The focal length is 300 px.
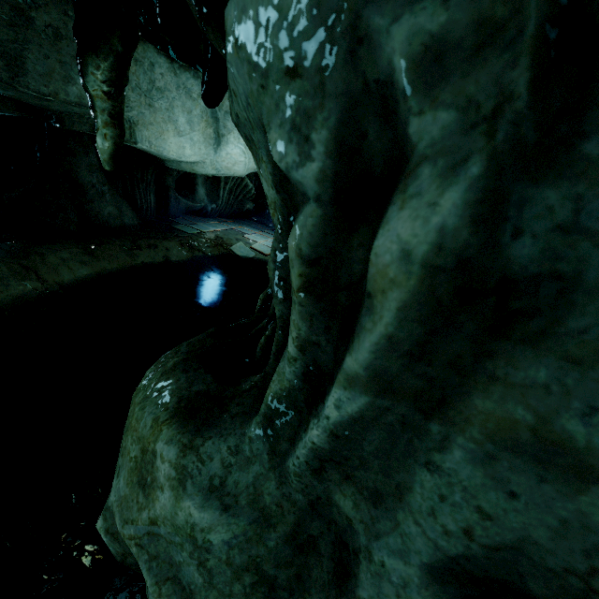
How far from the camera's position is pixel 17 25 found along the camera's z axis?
379cm

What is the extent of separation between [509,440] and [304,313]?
0.55 m

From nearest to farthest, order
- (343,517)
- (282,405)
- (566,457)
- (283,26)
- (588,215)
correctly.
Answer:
1. (588,215)
2. (566,457)
3. (283,26)
4. (343,517)
5. (282,405)

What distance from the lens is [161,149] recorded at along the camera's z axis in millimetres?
5863

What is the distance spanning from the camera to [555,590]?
0.59 metres

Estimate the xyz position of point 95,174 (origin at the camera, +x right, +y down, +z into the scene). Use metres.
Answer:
(-5.42, -3.33, 7.97)

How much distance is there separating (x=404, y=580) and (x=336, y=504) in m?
0.25

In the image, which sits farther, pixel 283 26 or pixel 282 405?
pixel 282 405

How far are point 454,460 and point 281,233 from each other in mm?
877

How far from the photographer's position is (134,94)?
5.03 metres

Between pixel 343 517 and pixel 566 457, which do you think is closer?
pixel 566 457

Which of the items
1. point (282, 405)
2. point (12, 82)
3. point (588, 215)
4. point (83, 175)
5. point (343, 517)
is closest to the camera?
point (588, 215)

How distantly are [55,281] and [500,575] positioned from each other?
7.36 m

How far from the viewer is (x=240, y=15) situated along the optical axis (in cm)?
67

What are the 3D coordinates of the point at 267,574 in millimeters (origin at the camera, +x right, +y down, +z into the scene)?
(-112, 956, 1042)

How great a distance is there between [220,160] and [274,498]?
23.0 feet

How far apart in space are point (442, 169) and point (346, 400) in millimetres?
589

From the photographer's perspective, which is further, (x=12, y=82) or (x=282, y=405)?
(x=12, y=82)

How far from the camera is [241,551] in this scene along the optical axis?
1.05 metres

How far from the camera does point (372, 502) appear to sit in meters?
0.85

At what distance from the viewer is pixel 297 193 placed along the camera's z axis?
1003mm

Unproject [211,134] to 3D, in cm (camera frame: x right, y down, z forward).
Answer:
(-183, -345, 626)

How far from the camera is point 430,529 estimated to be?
704 millimetres
